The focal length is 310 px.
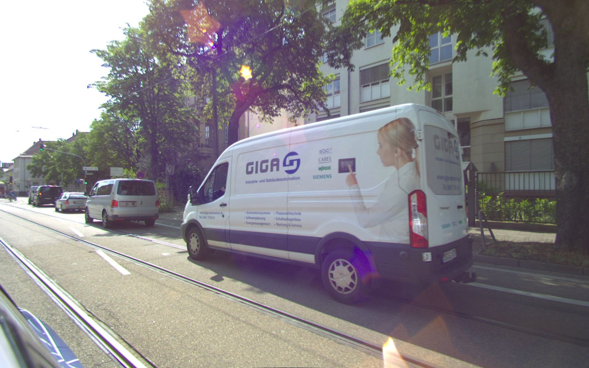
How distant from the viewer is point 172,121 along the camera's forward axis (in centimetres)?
2278

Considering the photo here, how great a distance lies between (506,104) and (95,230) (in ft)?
64.9

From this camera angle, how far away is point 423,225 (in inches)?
129

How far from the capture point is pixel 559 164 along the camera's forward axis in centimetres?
649

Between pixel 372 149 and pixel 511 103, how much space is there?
16032 millimetres

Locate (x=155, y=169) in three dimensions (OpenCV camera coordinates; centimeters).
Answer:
(-951, -93, 2162)

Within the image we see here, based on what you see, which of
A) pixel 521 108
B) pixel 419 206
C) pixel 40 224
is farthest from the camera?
pixel 521 108

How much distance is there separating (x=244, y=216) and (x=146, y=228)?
9234 mm

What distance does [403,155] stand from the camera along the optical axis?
3.48m

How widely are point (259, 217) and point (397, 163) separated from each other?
242 cm

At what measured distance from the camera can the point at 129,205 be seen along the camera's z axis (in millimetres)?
11854

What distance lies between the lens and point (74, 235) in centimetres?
1037

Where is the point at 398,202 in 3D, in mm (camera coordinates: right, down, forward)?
(1238, 216, 3492)

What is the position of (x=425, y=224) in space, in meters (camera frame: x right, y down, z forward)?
(1.44, 0.43, 3.25)

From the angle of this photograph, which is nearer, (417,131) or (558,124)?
(417,131)

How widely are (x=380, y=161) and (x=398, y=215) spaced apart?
653mm

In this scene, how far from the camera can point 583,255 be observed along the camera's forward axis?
613 cm

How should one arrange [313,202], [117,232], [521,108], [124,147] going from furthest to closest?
[124,147] > [521,108] > [117,232] > [313,202]

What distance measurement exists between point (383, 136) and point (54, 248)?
8828 mm

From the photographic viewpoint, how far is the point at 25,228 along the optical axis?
12.5 m

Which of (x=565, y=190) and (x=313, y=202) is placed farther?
(x=565, y=190)

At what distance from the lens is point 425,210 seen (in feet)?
10.8

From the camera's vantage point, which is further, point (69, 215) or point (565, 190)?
point (69, 215)
